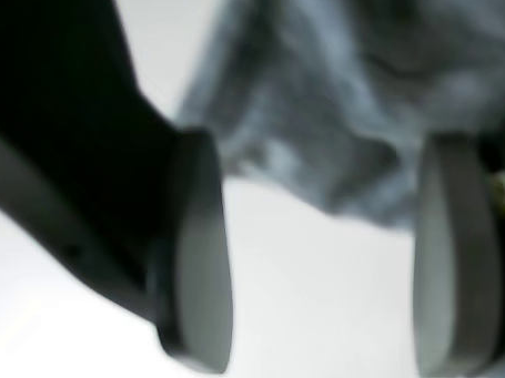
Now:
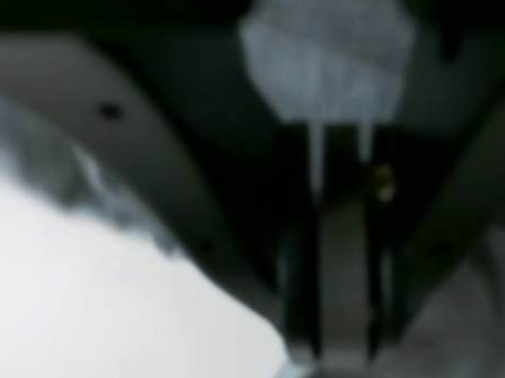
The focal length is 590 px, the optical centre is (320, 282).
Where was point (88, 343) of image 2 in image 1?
[341, 348]
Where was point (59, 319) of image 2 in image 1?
[309, 329]
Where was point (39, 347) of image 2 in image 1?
[294, 360]
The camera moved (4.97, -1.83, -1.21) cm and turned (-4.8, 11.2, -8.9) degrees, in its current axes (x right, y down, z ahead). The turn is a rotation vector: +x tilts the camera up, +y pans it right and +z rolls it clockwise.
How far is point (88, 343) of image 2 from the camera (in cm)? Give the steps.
In image 1: (341, 348)
Lens distortion: small
Corrected for the turn = (341, 348) rotated by (4.8, -11.2, 8.9) degrees = (219, 292)
Parallax in x = 219 - 88 = 131 px
Pixels from centre = 219 - 320 = -101 px
Depth = (focal length × move right - pixels from centre × move ahead) / parallax = (590 × 4.97 - (-101) × (-1.21)) / 131 = (2932.3 - 122.21) / 131 = 2810.09 / 131 = 21.5 cm
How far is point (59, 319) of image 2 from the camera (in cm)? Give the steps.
In image 1: (309, 329)
Lens distortion: small
Corrected for the turn = (309, 329) rotated by (4.8, -11.2, 8.9) degrees = (189, 269)
Parallax in x = 189 - 59 = 130 px
Pixels from centre = 189 - 320 = -131 px
Depth = (focal length × move right - pixels from centre × move ahead) / parallax = (590 × 4.97 - (-131) × (-1.21)) / 130 = (2932.3 - 158.51) / 130 = 2773.79 / 130 = 21.3 cm
